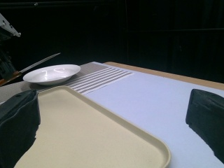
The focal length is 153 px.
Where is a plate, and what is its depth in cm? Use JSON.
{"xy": [51, 73], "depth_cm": 63.0}
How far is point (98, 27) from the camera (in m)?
1.101
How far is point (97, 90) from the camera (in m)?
0.462
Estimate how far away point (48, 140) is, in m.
0.272
